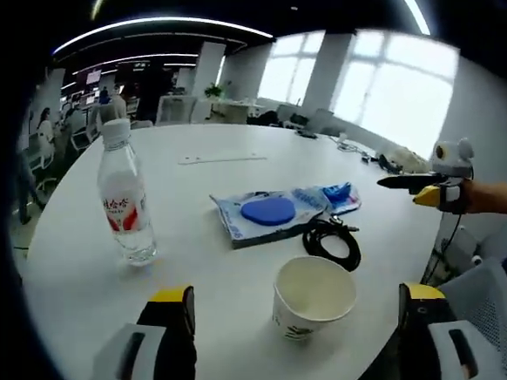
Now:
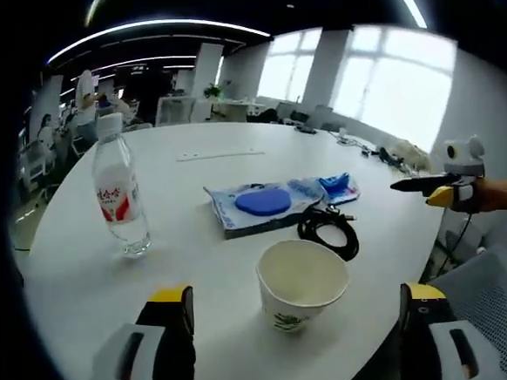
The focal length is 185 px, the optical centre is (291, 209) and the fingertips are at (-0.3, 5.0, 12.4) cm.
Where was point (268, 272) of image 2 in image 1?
[284, 288]
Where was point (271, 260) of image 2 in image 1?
[286, 277]
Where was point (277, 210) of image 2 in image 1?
[282, 220]
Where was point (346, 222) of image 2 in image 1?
[348, 233]
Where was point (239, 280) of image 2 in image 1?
[246, 290]
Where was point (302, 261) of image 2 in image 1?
[313, 277]
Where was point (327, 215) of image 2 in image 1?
[331, 226]
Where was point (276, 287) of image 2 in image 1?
[291, 302]
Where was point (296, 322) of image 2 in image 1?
[307, 333]
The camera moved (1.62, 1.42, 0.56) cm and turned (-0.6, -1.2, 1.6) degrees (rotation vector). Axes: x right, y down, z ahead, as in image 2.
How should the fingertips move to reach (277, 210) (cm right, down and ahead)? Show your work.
In image 1: (282, 220)
Lens distortion: small
Without the rotation = (282, 220) rotated by (0.6, 1.2, -1.6) degrees = (286, 218)
Shift in x = 286 - 277 = 9 px, too small to triangulate
Depth ~ 31.9 cm
Right of the camera = (x - centre x) * depth / focal length = (277 - 291) * 31.9 / 185 = -2.4 cm
Down from the camera = (y - centre y) * depth / focal length = (210 - 209) * 31.9 / 185 = 0.2 cm
From the fingertips = (right, down, depth) - fingertips = (-2.4, 0.2, 31.9) - (-0.3, 5.0, 12.4) = (-2.1, -4.8, 19.5) cm
Between the fingers? no
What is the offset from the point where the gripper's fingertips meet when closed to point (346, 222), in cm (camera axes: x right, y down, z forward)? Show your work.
In image 1: (348, 233)
Lens distortion: small
Without the rotation = (348, 233) rotated by (0.6, 1.2, -1.6) degrees = (353, 230)
Shift in y = 230 - 222 = 8 px, too small to triangulate
Depth ~ 33.2 cm
Right of the camera ~ 10.2 cm
Down from the camera ~ 2.4 cm
From the fingertips = (right, down, depth) - fingertips = (10.2, 2.4, 33.2) - (-0.3, 5.0, 12.4) = (10.5, -2.6, 20.8) cm
Between the fingers? no
